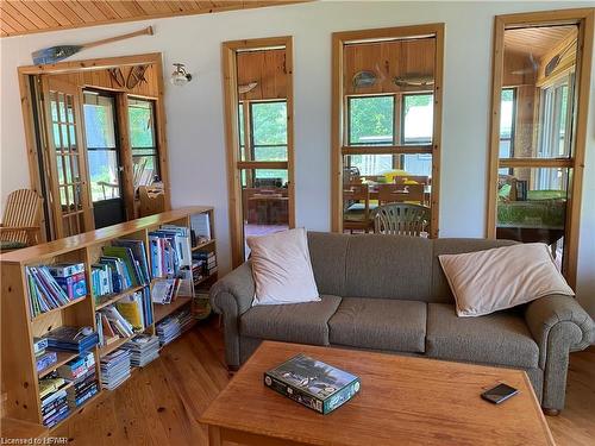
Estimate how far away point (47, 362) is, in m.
2.30
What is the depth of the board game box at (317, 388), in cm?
170.8
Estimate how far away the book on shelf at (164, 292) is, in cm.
334.4
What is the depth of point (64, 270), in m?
2.40
